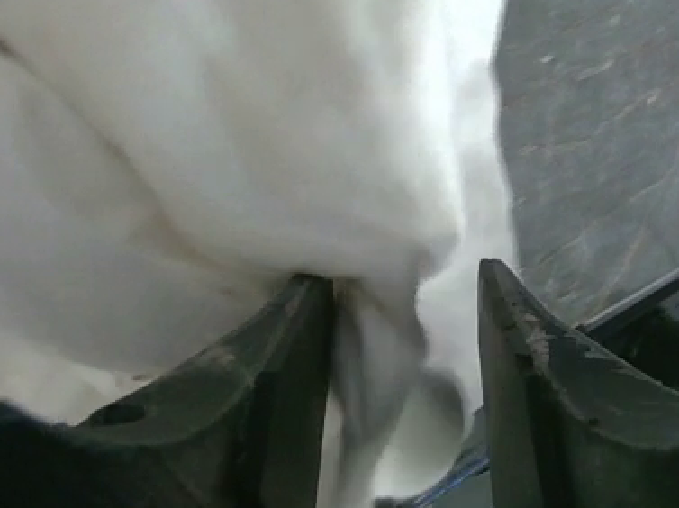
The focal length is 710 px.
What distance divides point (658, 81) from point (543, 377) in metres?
0.387

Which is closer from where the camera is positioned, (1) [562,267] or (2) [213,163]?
(2) [213,163]

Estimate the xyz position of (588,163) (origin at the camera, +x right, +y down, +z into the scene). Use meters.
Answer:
(0.144, -0.052, 0.393)

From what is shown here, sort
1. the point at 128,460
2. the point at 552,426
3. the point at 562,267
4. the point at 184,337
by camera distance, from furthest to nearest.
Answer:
the point at 562,267, the point at 184,337, the point at 552,426, the point at 128,460

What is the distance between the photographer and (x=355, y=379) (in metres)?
0.153

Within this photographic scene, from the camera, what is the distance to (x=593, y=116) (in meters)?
0.377

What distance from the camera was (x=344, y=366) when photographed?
0.505ft

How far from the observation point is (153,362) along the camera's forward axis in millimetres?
155

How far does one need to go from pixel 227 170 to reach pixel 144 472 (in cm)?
9.3

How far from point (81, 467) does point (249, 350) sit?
0.180 feet

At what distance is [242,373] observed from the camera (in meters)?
0.091

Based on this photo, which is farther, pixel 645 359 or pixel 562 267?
pixel 645 359

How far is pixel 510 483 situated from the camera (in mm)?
104

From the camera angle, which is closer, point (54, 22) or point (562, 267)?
point (54, 22)

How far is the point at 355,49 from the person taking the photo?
127 millimetres

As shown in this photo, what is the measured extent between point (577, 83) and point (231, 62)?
10.72 inches

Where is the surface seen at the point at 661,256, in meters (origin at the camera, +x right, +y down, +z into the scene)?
(0.244, 0.003, 0.512)

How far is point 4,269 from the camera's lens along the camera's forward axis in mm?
145

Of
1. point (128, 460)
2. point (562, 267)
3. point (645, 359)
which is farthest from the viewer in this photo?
point (645, 359)

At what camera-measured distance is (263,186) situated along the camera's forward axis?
137 mm

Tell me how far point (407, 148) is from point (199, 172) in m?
0.040

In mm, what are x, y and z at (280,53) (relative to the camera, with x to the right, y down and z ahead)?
(-11, -37, 130)

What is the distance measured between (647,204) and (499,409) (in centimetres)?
40.0
